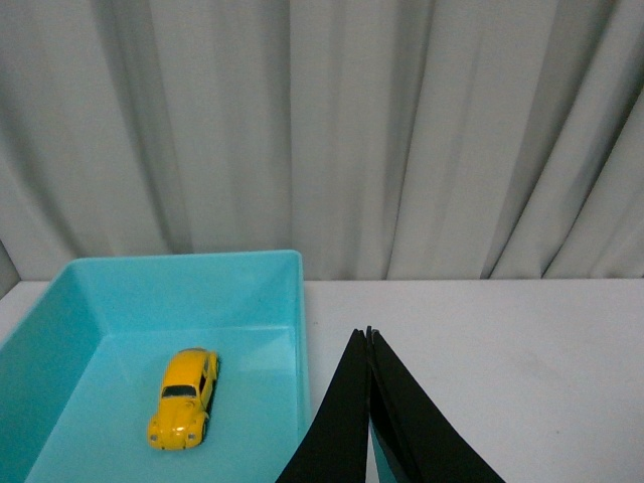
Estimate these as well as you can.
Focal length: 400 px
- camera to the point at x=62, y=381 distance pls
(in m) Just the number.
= 0.379
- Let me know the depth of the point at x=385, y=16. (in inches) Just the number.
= 14.1
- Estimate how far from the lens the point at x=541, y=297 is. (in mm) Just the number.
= 534
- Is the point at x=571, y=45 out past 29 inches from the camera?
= no
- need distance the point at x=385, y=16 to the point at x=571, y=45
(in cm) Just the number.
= 19.2
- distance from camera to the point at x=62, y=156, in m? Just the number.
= 0.432
